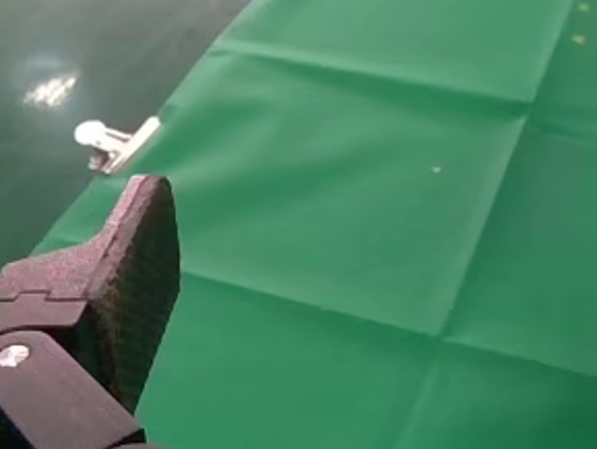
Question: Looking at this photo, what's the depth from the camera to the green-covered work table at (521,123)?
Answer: Looks like 753 millimetres.

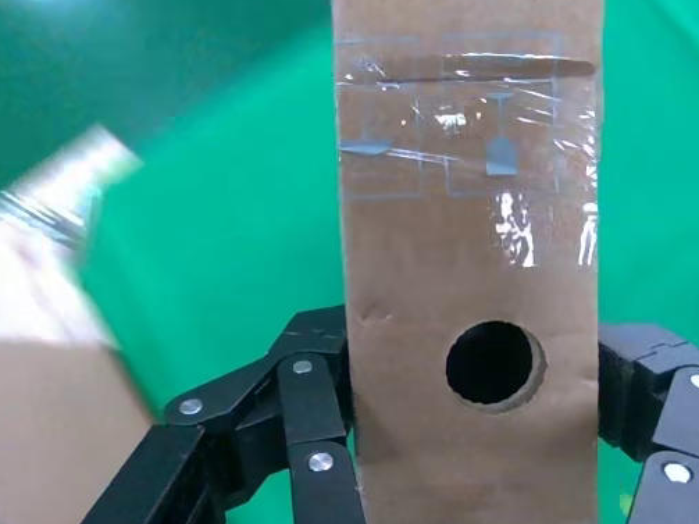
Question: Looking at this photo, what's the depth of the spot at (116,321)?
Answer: Looks like 509 millimetres.

